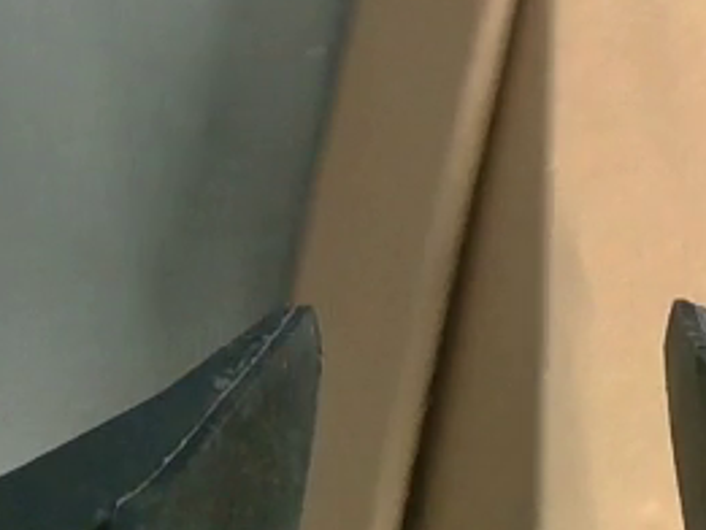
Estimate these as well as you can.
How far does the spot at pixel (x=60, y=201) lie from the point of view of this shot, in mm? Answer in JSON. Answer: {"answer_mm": 219}
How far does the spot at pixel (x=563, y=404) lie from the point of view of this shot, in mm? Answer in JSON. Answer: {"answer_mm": 169}
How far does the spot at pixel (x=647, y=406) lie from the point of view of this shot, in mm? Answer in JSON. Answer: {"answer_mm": 178}
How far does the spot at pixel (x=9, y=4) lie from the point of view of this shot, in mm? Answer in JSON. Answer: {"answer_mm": 210}
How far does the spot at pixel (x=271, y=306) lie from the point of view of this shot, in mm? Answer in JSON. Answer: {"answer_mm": 240}
